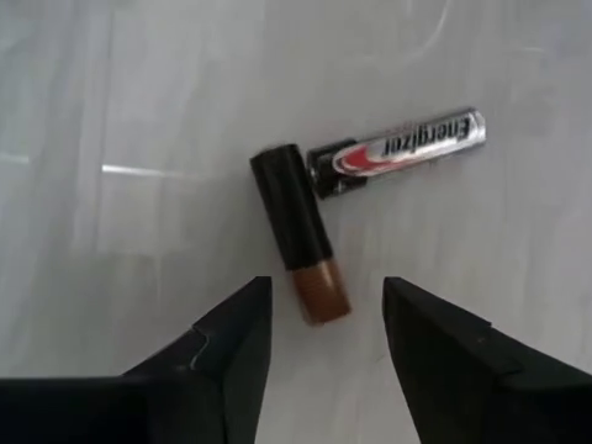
* **the brown-tipped battery_width:** 14 millimetres.
* **the brown-tipped battery overall length:** 50 millimetres.
* **depth of the brown-tipped battery:** 109 millimetres.
